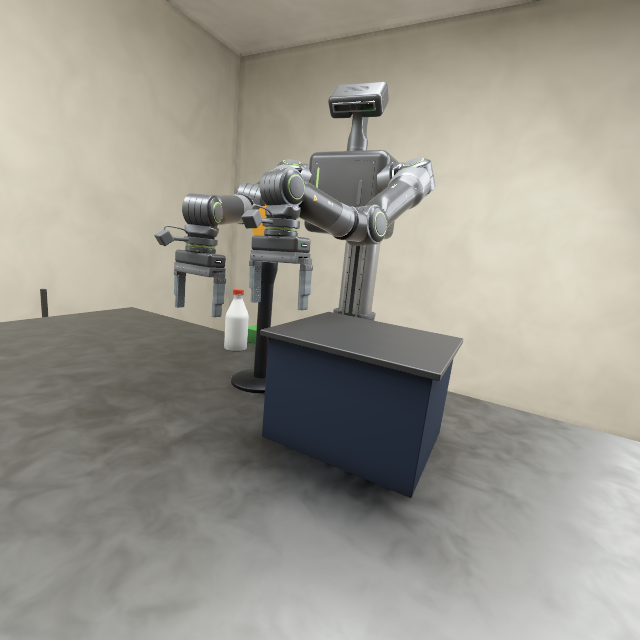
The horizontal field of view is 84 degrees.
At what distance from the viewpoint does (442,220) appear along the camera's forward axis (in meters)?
2.992

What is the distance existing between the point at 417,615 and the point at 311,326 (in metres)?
0.404

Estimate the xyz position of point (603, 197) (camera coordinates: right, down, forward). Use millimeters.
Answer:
(1985, -858, 2474)

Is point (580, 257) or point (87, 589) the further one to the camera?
point (580, 257)

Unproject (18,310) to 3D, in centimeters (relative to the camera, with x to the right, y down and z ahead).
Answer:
(-206.0, -6.5, 241.4)

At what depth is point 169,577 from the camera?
34.6 cm

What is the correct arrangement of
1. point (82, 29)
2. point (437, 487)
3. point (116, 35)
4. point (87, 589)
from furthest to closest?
1. point (116, 35)
2. point (82, 29)
3. point (437, 487)
4. point (87, 589)

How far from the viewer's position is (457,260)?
2980 mm

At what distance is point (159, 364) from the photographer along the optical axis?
2.883 feet

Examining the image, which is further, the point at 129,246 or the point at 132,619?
the point at 129,246

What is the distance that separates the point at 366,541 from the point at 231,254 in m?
4.008

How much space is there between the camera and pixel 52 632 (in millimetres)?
290

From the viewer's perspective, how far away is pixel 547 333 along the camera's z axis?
9.014 feet

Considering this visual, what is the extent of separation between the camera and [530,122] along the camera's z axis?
8.566 ft

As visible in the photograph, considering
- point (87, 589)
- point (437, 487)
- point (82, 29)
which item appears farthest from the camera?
point (82, 29)

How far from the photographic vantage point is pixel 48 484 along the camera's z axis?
0.450m

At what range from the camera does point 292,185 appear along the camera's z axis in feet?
2.039

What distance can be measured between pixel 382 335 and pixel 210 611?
424 millimetres

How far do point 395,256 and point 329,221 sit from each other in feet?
8.541

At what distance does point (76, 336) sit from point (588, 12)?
3.552 metres

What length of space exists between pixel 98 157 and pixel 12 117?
53.3cm

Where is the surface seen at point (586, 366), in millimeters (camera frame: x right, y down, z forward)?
(2005, 350, 2659)

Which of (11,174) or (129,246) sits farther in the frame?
(129,246)
